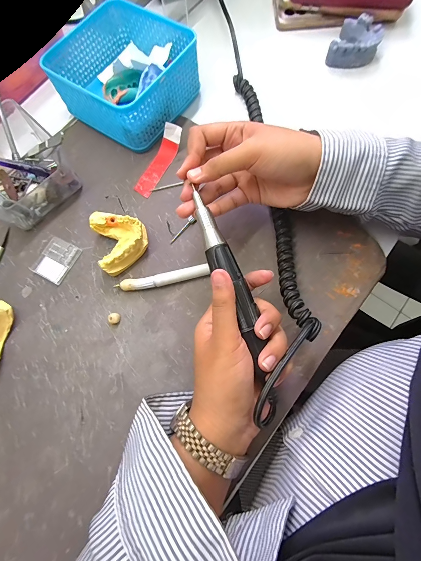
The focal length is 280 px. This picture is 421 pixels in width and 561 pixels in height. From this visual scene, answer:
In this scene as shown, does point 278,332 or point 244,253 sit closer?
point 278,332

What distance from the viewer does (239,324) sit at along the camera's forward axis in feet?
0.701

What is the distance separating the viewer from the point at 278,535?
16.6 centimetres

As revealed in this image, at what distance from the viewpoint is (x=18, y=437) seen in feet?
0.836

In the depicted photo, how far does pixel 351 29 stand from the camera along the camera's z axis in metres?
0.350

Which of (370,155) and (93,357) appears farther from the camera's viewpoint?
(93,357)

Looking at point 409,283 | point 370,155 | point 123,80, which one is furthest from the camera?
point 409,283

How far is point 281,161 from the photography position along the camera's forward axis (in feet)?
0.705

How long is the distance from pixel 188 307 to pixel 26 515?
0.219m

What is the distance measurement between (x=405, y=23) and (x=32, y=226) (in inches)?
21.03

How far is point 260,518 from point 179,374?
119mm

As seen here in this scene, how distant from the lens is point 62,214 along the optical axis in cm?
31.2

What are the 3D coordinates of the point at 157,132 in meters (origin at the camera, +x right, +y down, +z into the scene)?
(-0.062, -0.172, 0.323)

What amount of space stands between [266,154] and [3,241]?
288 mm

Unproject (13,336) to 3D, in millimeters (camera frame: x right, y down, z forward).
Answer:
(-195, 56, 278)

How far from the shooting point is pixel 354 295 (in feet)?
0.906

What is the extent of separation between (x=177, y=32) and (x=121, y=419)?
40.6cm

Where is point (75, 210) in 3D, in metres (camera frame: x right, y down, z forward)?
(-0.152, -0.079, 0.313)

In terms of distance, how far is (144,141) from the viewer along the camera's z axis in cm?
31.5

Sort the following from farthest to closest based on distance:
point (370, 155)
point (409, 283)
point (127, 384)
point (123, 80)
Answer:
point (409, 283), point (123, 80), point (127, 384), point (370, 155)

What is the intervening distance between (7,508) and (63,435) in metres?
0.069

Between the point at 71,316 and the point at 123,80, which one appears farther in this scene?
the point at 123,80

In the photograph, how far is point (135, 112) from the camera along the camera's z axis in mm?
281
